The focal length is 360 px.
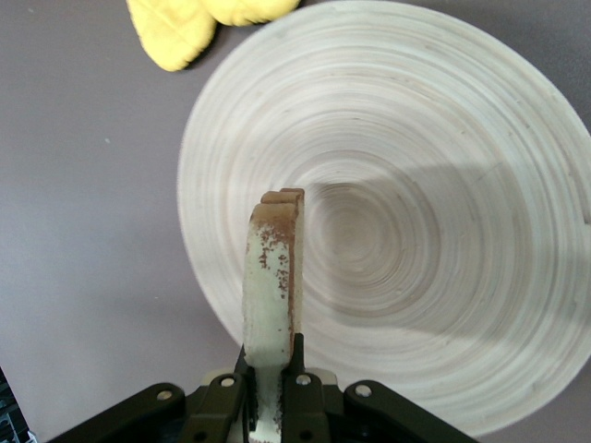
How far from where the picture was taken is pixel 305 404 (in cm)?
10.2

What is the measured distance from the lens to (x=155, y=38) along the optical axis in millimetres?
303

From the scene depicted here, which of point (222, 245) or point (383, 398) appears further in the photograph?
point (222, 245)

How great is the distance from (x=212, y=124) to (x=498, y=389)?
26.3 cm

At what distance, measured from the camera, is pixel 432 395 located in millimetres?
249

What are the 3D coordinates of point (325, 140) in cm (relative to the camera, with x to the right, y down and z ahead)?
(1.9, -5.7, 24.7)

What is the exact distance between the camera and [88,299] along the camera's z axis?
57.1 cm

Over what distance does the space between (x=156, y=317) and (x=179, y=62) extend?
33.6cm

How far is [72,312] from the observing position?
2.027ft

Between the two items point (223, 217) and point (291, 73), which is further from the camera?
point (223, 217)

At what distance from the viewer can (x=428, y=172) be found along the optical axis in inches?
8.58

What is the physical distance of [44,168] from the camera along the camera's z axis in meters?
0.512

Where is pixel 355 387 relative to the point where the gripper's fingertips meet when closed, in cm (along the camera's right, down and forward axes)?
(2.9, -0.8, -5.1)

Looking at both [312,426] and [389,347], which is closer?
[312,426]

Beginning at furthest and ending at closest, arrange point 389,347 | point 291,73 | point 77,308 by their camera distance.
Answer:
point 77,308 > point 389,347 > point 291,73

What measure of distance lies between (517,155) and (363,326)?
16.1cm

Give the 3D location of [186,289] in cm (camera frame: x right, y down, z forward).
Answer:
(-13.3, 7.9, 42.5)

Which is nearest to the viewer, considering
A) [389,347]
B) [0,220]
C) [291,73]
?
[291,73]

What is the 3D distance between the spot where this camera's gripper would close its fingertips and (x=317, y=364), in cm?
15.7

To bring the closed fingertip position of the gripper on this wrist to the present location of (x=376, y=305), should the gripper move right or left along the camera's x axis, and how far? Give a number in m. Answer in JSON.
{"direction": "right", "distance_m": 0.070}

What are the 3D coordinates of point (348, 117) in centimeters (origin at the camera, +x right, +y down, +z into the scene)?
(3.3, -6.8, 23.0)

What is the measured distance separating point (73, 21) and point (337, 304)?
0.407 meters

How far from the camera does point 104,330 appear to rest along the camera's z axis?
580 mm

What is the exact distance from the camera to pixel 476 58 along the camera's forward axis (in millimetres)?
173

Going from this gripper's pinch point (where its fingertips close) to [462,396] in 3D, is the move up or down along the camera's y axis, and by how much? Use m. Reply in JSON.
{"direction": "down", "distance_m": 0.055}

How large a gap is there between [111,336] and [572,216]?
24.48 inches

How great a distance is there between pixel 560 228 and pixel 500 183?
3.6 centimetres
